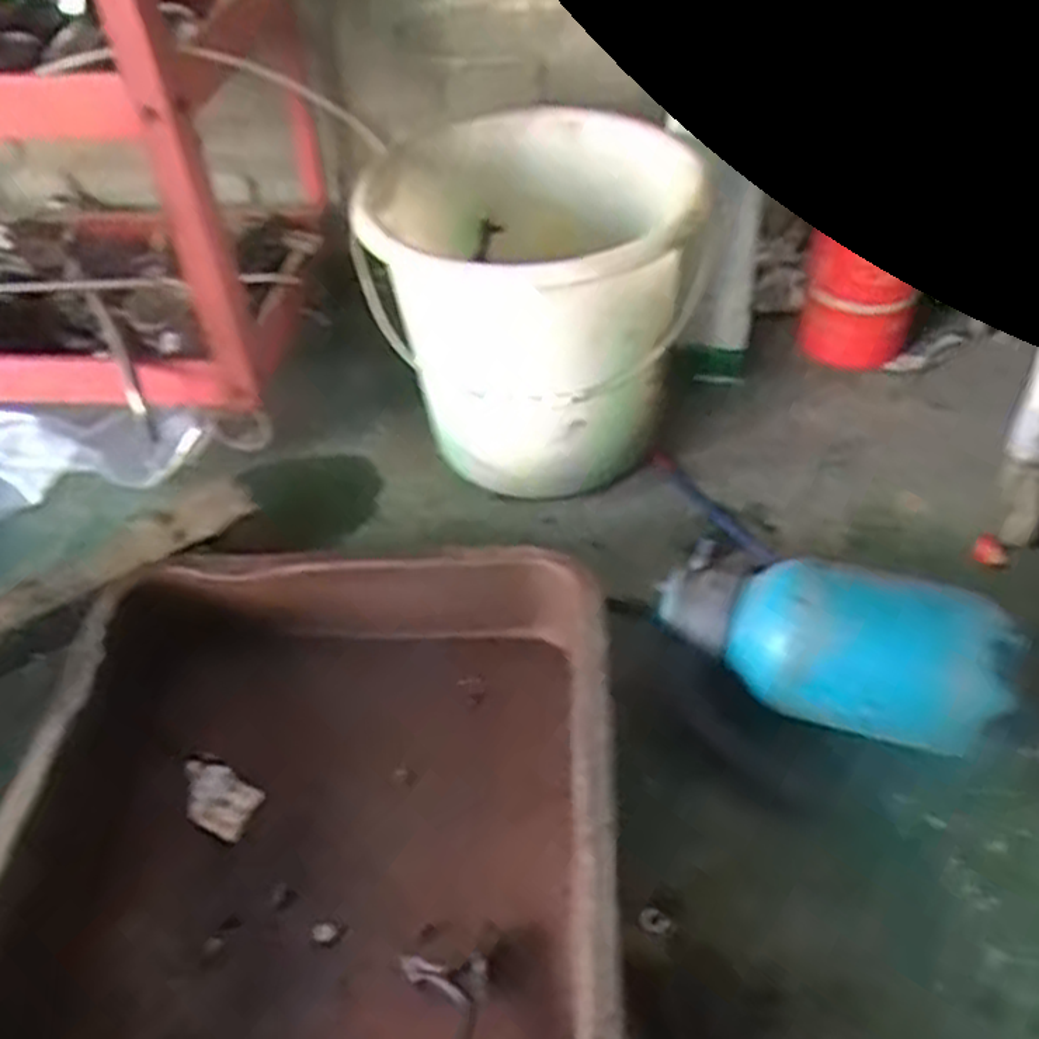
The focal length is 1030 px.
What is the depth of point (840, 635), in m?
0.79
